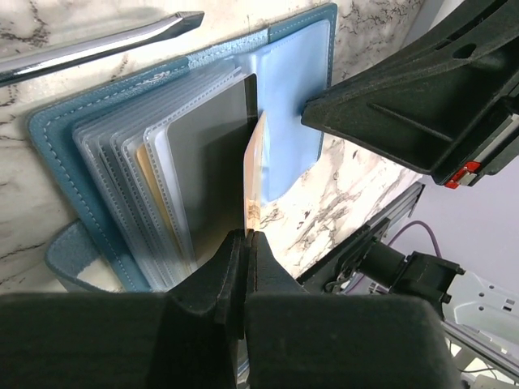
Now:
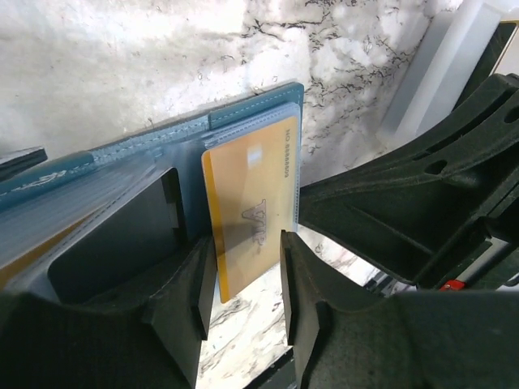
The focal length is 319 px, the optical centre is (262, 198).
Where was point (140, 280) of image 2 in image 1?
on the gripper
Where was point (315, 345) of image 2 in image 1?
on the gripper
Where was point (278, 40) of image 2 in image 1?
out of view
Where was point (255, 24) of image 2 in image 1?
out of view
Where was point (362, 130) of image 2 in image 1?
hidden
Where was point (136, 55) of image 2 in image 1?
out of view
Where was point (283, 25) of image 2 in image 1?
out of view
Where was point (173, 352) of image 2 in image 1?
on the gripper
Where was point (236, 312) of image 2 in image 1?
[274, 220]
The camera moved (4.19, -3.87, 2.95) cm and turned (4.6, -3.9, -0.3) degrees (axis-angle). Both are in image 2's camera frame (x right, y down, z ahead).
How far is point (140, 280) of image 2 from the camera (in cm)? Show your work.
Same point in image 1: it moves with the camera, so can't triangulate
Estimated depth: about 8.6 cm
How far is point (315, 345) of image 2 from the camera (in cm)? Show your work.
Same point in image 1: it moves with the camera, so can't triangulate
Estimated depth: about 6.2 cm
